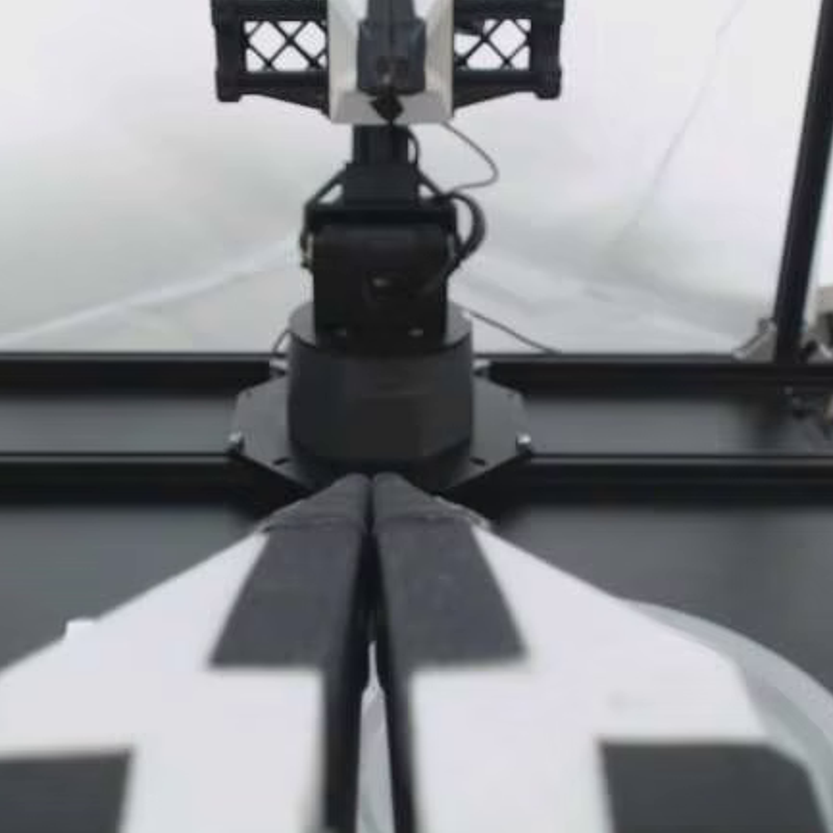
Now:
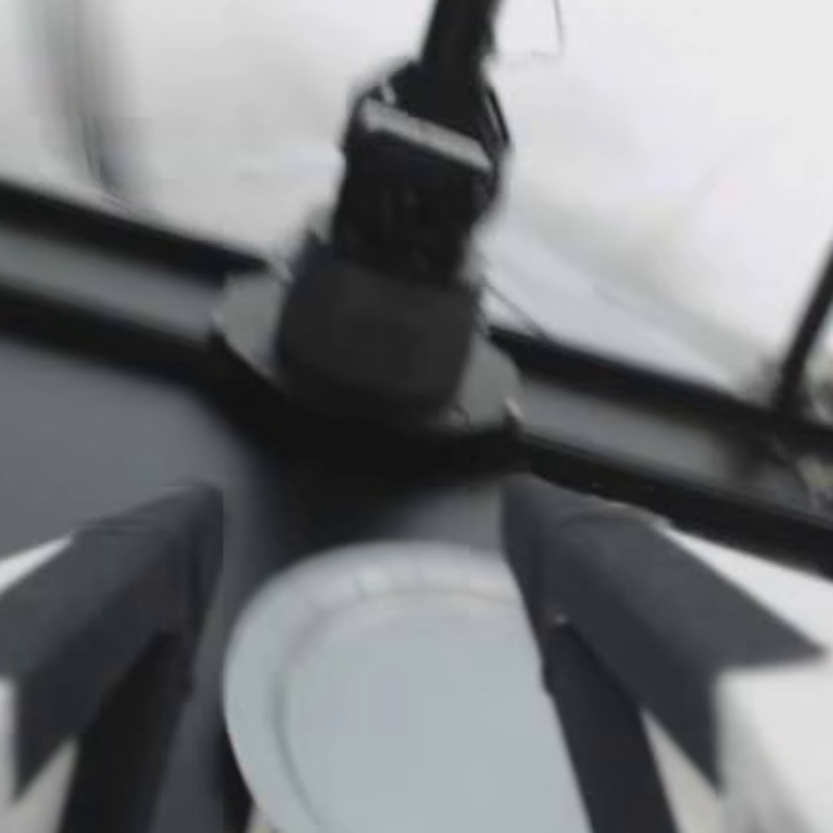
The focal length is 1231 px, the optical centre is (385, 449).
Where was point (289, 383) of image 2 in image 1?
[312, 476]
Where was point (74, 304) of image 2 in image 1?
[102, 459]
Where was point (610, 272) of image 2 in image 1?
[596, 272]
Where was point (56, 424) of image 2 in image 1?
[112, 579]
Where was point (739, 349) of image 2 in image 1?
[737, 312]
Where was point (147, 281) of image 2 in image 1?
[165, 414]
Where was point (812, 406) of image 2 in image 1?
[818, 349]
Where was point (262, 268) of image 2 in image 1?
[266, 373]
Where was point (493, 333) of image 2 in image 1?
[495, 369]
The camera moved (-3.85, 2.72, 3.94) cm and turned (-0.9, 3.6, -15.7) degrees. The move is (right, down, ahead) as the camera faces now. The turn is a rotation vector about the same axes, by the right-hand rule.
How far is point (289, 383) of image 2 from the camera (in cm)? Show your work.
Same point in image 1: (312, 476)
Lens distortion: small
With the camera's turn undone = (312, 476) rotated by (0.9, -3.6, 15.7) degrees = (233, 426)
Parallax in x = 233 - 289 = -56 px
Pixels from centre = 233 - 385 = -152 px
Depth = (focal length × move right - pixels from centre × move ahead) / parallax = (1231 × (-3.85) - (-152) × 3.94) / (-56) = (-4739.35 - (-598.88)) / (-56) = -4140.47 / (-56) = 73.9 cm
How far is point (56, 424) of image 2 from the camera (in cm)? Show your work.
Same point in image 1: (112, 579)
Lens distortion: small
With the camera's turn undone = (112, 579) rotated by (0.9, -3.6, 15.7) degrees = (8, 471)
Parallax in x = 8 - 56 = -48 px
Pixels from centre = 8 - 385 = -377 px
Depth = (focal length × move right - pixels from centre × move ahead) / parallax = (1231 × (-3.85) - (-377) × 3.94) / (-48) = (-4739.35 - (-1485.38)) / (-48) = -3253.97 / (-48) = 67.8 cm
